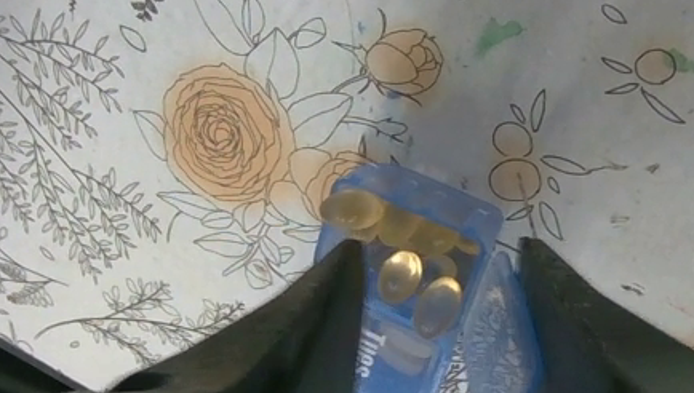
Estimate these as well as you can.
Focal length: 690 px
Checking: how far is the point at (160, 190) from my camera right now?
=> The point at (160, 190) sits about 21.0cm away.
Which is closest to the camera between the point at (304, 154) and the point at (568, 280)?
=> It looks like the point at (568, 280) is nearer.
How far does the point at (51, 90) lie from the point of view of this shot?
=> The depth is 21.3cm.
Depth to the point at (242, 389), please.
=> Looks like 7.6cm.
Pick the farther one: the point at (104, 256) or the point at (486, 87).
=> I'd go with the point at (104, 256).
